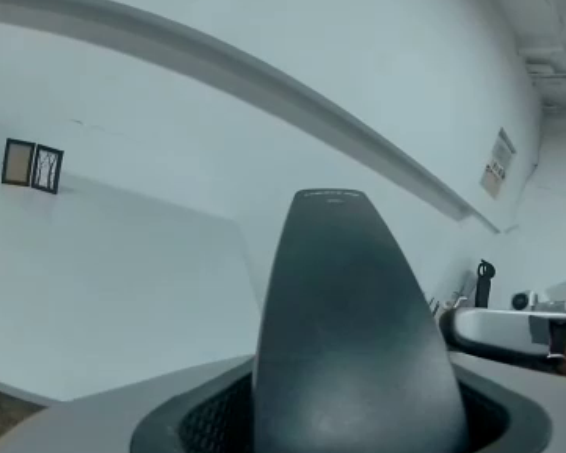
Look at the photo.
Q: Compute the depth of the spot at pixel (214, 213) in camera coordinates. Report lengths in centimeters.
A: 117.2 centimeters
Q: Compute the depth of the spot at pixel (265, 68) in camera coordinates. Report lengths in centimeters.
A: 91.9 centimeters
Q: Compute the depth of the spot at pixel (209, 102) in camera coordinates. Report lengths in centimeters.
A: 99.9 centimeters
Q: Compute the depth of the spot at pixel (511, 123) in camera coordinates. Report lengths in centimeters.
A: 129.5 centimeters
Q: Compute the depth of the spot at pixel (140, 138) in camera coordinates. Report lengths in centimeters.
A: 97.6 centimeters
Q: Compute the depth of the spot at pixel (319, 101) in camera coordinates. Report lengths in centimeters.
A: 103.6 centimeters
